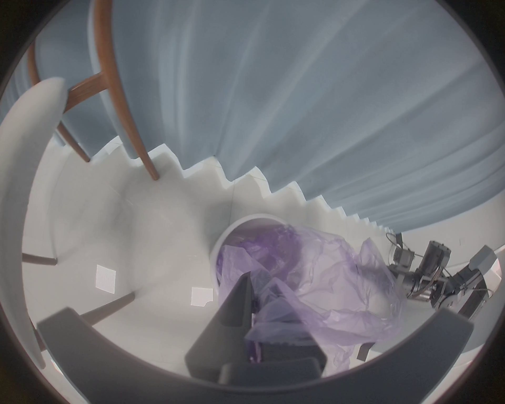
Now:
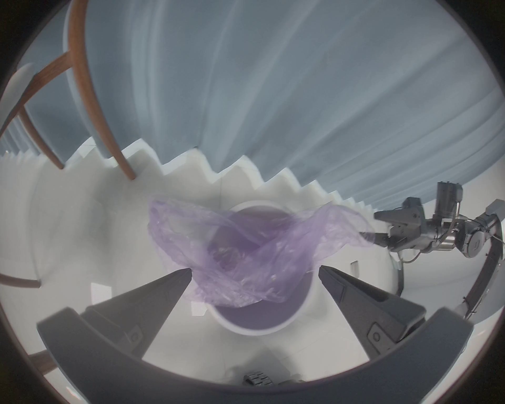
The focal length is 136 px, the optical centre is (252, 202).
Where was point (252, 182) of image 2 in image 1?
[261, 191]
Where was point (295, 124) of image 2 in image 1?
[303, 146]
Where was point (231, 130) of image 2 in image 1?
[245, 149]
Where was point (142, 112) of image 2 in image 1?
[169, 123]
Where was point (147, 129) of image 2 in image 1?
[172, 138]
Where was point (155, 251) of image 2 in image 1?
[170, 244]
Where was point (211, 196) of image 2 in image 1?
[223, 201]
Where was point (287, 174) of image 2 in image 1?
[294, 187]
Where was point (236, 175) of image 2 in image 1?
[247, 184]
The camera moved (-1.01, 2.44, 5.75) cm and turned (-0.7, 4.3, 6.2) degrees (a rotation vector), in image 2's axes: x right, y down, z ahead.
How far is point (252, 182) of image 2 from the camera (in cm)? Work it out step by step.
In image 1: (261, 191)
Lens distortion: small
Corrected for the turn = (261, 191) rotated by (0.7, -4.3, -6.2) degrees = (249, 189)
Shift in y = 189 − 182 = 7 px, too small to triangulate
Depth ≈ 53.8 cm
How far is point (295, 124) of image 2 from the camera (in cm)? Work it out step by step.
In image 1: (303, 146)
Lens distortion: too large to triangulate
Depth ≈ 33.0 cm
